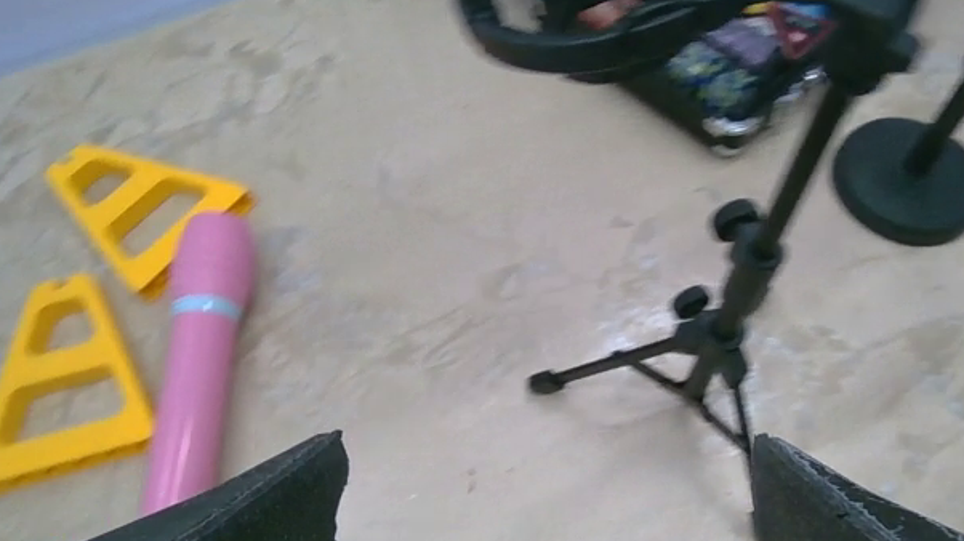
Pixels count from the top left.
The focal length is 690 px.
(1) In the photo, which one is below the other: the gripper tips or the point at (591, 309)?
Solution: the gripper tips
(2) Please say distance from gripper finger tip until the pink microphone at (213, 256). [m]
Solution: 0.340
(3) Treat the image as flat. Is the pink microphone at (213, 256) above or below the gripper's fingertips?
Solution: above
